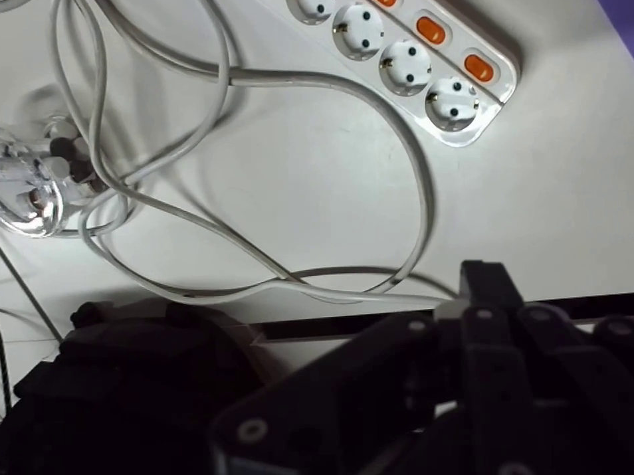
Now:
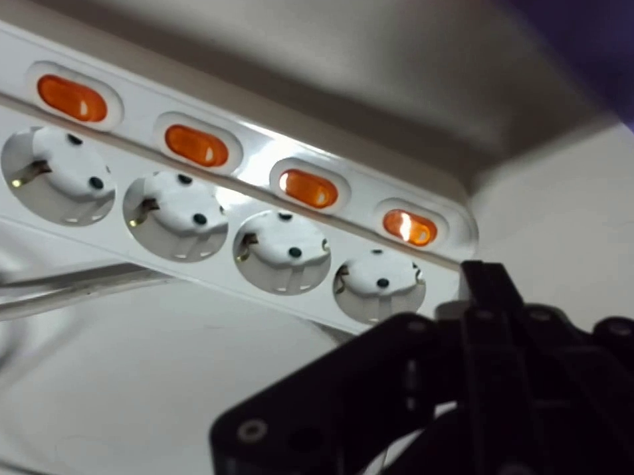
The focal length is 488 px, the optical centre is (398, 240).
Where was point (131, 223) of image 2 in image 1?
[334, 30]
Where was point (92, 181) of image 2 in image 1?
[319, 6]
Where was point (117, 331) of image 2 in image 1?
[290, 117]
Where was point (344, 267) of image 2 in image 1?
[434, 94]
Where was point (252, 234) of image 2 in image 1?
[390, 59]
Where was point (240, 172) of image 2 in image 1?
[398, 12]
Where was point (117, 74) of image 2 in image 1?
out of view
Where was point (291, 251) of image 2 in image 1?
[408, 76]
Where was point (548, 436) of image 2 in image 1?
on the gripper
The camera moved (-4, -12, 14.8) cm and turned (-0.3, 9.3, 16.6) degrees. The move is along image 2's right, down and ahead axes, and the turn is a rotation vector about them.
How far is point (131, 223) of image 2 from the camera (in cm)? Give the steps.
In image 1: (334, 30)
Lens distortion: small
Without the rotation = (334, 30) rotated by (0.3, -9.3, -16.6) degrees = (190, 57)
Parallax in y = 57 - 223 = -166 px
Pixels from centre = 57 - 240 = -183 px
Depth = (focal length * move down - pixels from centre * move ahead) / parallax = (488 * (-12) - (-183) * 14.8) / (-166) = (-5856 - (-2708.4)) / (-166) = -3147.6 / (-166) = 19.0 cm
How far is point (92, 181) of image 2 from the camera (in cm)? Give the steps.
In image 1: (319, 6)
Lens distortion: small
Without the rotation = (319, 6) rotated by (0.3, -9.3, -16.6) degrees = (167, 36)
Parallax in y = 36 - 181 = -145 px
Pixels from centre = 36 - 240 = -204 px
Depth = (focal length * move down - pixels from centre * move ahead) / parallax = (488 * (-12) - (-204) * 14.8) / (-145) = (-5856 - (-3019.2)) / (-145) = -2836.8 / (-145) = 19.6 cm
